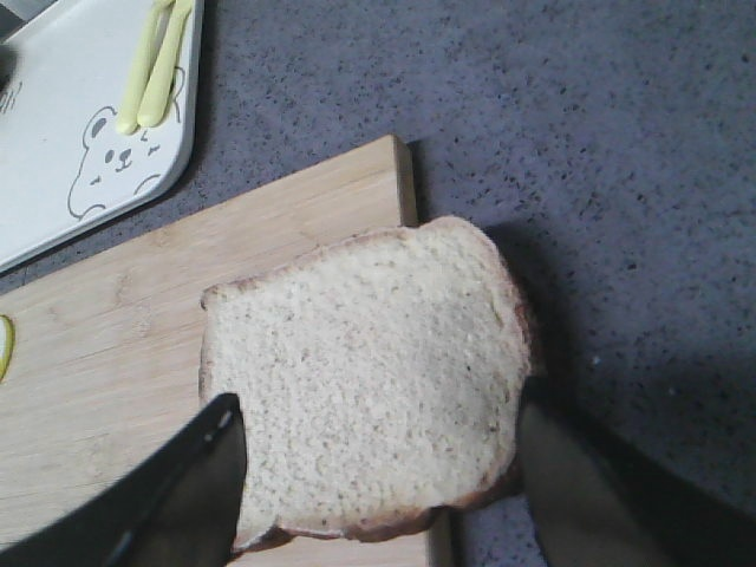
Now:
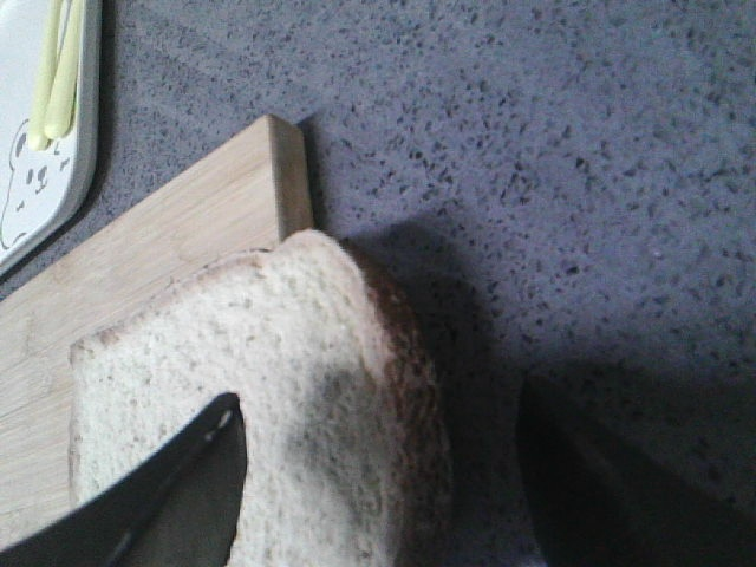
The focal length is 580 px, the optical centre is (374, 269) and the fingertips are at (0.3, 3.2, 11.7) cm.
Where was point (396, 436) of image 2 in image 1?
[522, 352]
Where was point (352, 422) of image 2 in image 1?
[485, 344]
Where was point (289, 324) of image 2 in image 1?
[431, 279]
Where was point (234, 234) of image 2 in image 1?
[357, 219]
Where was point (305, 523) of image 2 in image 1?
[443, 411]
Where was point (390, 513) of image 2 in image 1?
[517, 400]
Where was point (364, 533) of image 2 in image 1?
[493, 414]
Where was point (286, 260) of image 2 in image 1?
[430, 235]
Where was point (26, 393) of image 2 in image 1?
[116, 337]
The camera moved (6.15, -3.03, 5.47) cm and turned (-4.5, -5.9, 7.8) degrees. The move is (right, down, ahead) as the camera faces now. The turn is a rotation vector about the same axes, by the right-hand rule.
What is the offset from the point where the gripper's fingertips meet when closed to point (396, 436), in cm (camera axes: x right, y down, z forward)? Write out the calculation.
Match in image 1: (522, 352)
Lens distortion: small
Without the rotation = (522, 352) rotated by (4.5, 5.9, -7.8) degrees = (593, 283)
Disparity in x = 593 − 396 = 197 px
Pixels from centre = 593 − 374 = 219 px
Depth = (focal length × move right − pixels from centre × move ahead) / disparity = (580 × 6.15 − 219 × 5.47) / 197 = (3567 − 1197.93) / 197 = 2369.07 / 197 = 12.0 cm
Right of the camera = (x − centre x) × depth / focal length = (396 − 374) × 12.0 / 580 = 0.5 cm
Down from the camera = (y − centre y) × depth / focal length = (436 − 269) × 12.0 / 580 = 3.5 cm
Offset = (right, down, depth) − fingertips = (0.5, 3.5, 12.0) − (0.3, 3.2, 11.7) = (0.2, 0.3, 0.3) cm
If I closed now, would that point be between the fingertips? yes
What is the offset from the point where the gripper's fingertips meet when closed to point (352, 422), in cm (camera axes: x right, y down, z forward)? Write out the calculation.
Match in image 1: (485, 344)
Lens distortion: small
Without the rotation = (485, 344) rotated by (4.5, 5.9, -7.8) degrees = (554, 279)
Disparity in x = 554 − 352 = 202 px
Pixels from centre = 554 − 374 = 180 px
Depth = (focal length × move right − pixels from centre × move ahead) / disparity = (580 × 6.15 − 180 × 5.47) / 202 = (3567 − 984.6) / 202 = 2582.4 / 202 = 12.8 cm
Right of the camera = (x − centre x) × depth / focal length = (352 − 374) × 12.8 / 580 = -0.5 cm
Down from the camera = (y − centre y) × depth / focal length = (422 − 269) × 12.8 / 580 = 3.4 cm
Offset = (right, down, depth) − fingertips = (-0.5, 3.4, 12.8) − (0.3, 3.2, 11.7) = (-0.8, 0.2, 1.1) cm
If I closed now, would that point be between the fingertips? maybe
